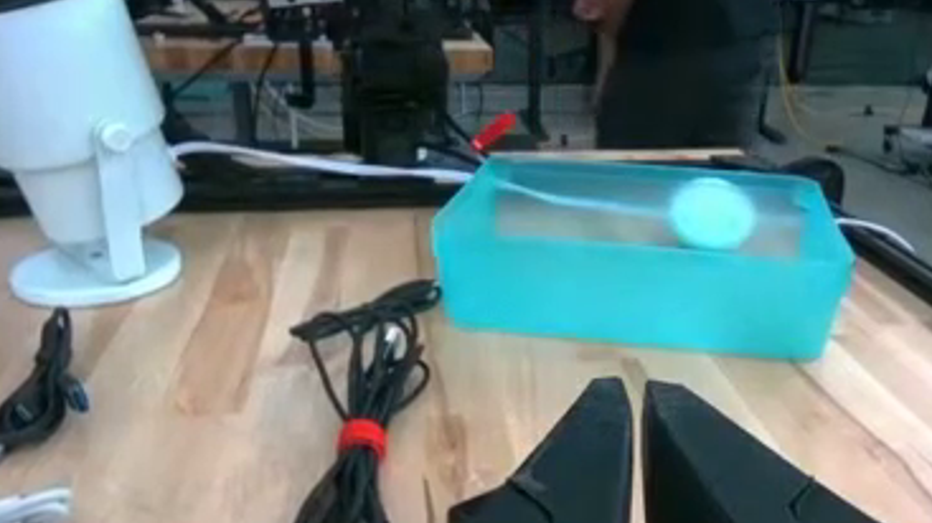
Q: how far is the bin at (641, 260) away from the gripper tips
[centimeters]
A: Approximately 36 cm
